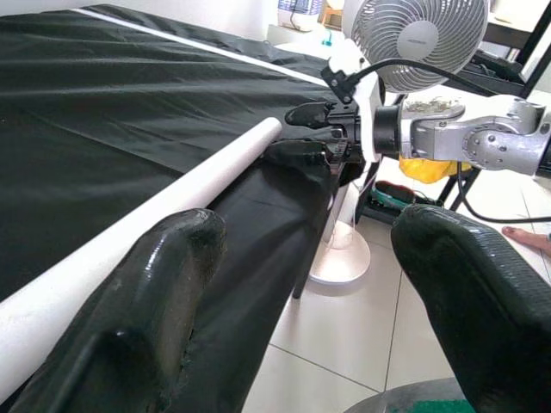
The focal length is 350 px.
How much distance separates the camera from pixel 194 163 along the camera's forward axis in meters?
0.35

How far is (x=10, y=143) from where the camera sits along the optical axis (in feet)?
1.10

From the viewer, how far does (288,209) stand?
1.080 feet

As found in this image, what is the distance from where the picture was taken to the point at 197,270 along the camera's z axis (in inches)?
3.26

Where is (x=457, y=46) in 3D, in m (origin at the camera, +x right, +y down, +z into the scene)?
(0.304, -0.273, 0.584)

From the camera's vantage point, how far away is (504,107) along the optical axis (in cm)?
30.4

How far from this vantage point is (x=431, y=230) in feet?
0.27

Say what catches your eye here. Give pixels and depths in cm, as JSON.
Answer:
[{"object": "standing fan", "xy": [417, 42], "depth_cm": 60.1}]

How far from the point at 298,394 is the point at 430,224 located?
94.0 cm

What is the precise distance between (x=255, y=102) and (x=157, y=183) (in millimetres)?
292

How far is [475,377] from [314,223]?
0.26 metres

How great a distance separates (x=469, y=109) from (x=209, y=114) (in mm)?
320

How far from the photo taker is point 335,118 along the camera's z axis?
36.7cm

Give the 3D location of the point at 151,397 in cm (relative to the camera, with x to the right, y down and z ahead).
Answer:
(-2.3, 3.5, 6.3)

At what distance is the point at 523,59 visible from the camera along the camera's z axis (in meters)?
1.06

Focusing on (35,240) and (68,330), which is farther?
(35,240)

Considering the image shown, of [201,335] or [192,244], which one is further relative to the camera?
[201,335]

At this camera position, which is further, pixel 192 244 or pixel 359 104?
pixel 359 104
